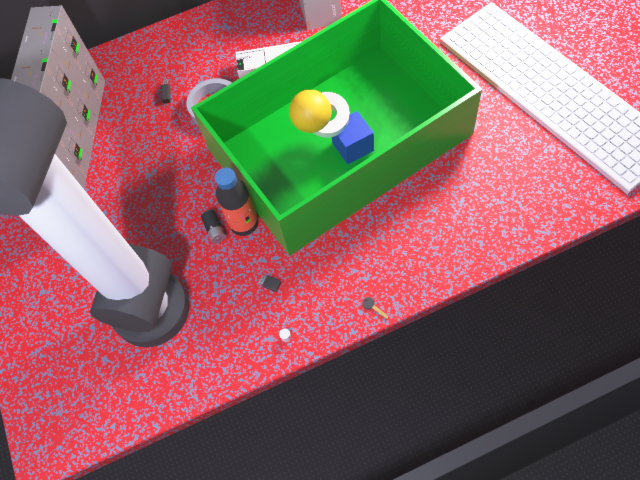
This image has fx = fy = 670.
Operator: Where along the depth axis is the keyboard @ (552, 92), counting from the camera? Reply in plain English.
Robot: Measured from the camera, the keyboard @ (552, 92) is 45.2 inches away.
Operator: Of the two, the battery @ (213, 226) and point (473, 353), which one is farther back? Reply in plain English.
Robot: Between the battery @ (213, 226) and point (473, 353), the greater distance from the camera belongs to point (473, 353).
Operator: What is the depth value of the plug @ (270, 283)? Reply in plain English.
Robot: From where the picture was taken, the plug @ (270, 283) is about 41.2 inches away.
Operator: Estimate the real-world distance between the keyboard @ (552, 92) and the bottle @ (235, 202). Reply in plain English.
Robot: Measured point to point, the keyboard @ (552, 92) and the bottle @ (235, 202) are 22.8 inches apart.
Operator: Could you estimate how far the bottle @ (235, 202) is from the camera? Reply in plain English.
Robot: The distance from the camera to the bottle @ (235, 202) is 39.6 inches.
